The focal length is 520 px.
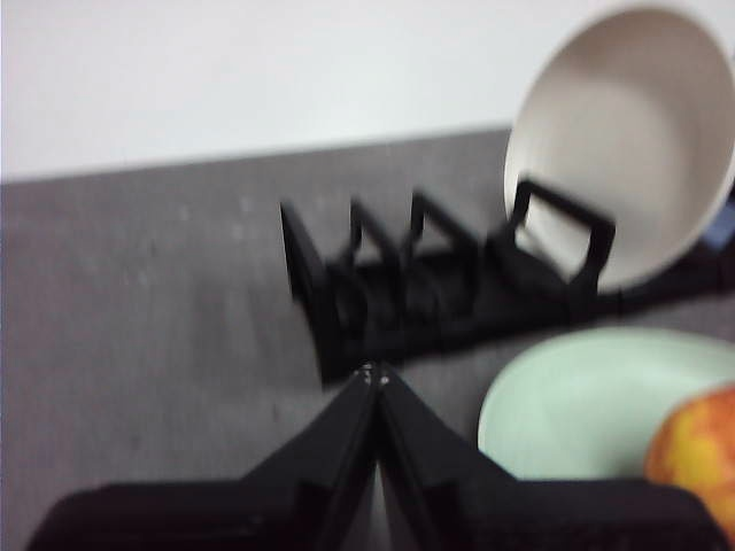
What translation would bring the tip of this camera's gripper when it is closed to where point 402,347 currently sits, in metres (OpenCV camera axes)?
(0.016, 0.017, 0.187)

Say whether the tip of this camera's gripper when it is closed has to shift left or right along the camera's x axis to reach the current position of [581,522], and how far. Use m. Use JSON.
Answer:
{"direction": "right", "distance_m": 0.020}

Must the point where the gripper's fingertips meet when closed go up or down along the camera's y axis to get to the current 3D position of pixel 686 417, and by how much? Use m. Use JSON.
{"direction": "down", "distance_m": 0.028}

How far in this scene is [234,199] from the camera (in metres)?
0.577

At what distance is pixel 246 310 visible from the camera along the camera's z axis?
38.5cm

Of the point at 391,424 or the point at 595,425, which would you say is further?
the point at 595,425

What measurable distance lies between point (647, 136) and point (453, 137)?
0.447 meters

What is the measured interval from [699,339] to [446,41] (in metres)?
0.569

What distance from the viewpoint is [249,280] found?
422 mm

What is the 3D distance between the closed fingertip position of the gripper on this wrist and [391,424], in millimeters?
34

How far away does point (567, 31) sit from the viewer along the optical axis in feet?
2.637

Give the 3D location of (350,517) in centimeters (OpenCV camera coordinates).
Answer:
(-0.4, 4.2, 9.1)

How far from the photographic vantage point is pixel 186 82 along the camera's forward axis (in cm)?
67.5

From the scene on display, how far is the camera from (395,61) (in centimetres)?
74.6

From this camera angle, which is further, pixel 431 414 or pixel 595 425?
pixel 595 425

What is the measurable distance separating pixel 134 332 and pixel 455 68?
2.007 feet

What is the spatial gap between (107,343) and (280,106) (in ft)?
1.547

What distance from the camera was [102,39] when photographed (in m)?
0.626

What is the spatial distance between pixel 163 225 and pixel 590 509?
528mm

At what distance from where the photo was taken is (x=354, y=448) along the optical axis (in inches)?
3.58

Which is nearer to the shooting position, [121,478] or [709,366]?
[121,478]

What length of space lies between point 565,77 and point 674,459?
31.2 centimetres

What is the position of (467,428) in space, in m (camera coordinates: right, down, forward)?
(0.050, 0.083, 0.283)

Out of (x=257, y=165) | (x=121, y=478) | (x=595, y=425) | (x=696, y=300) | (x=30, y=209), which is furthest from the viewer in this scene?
(x=257, y=165)

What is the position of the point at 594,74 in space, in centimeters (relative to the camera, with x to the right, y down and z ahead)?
(16.3, -15.2, 39.3)

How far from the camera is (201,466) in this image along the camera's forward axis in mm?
265

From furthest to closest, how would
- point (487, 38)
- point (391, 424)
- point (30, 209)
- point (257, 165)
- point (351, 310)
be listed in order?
point (487, 38)
point (257, 165)
point (30, 209)
point (351, 310)
point (391, 424)
